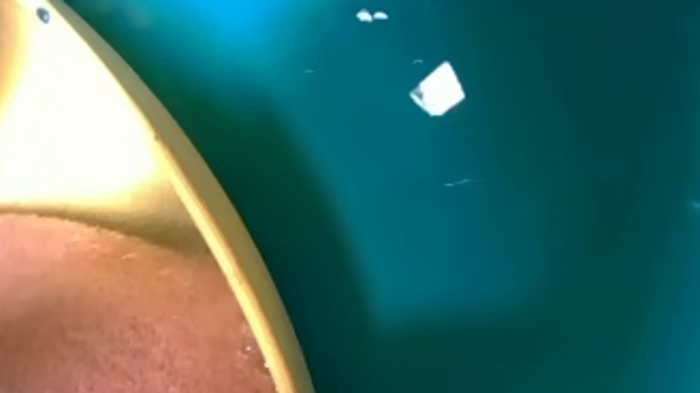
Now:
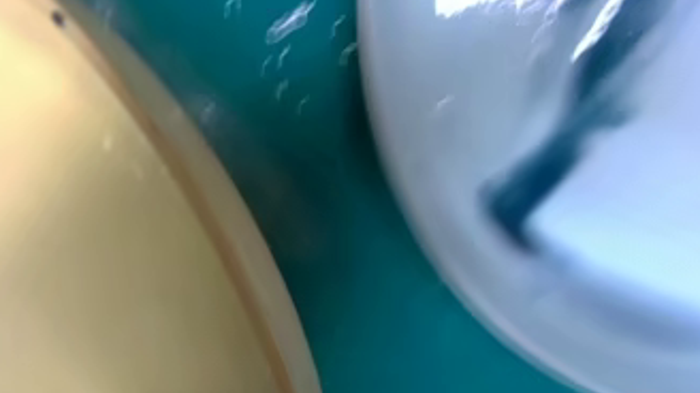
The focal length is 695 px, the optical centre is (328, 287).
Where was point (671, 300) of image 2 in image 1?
out of view
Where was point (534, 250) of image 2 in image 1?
out of view
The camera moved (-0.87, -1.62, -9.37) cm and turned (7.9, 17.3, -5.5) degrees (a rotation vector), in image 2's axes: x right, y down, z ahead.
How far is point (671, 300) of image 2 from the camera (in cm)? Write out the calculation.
Match in image 1: out of view, so can't triangulate
Depth ~ 16.9 cm
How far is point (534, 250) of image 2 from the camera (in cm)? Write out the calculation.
Match in image 1: out of view, so can't triangulate
Depth ~ 16.7 cm
